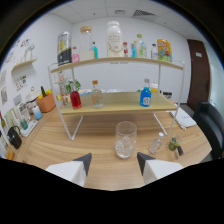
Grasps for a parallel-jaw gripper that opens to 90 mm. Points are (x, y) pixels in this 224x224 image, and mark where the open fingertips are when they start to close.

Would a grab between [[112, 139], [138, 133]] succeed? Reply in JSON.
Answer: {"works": true}

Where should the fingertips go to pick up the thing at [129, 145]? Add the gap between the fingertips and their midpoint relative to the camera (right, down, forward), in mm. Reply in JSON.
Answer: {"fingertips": [[112, 134], [139, 136]], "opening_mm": 83, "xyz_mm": [43, 70, 260]}

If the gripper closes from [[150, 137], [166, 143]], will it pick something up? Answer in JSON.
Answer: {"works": true}

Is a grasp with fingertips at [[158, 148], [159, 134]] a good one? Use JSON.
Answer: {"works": true}

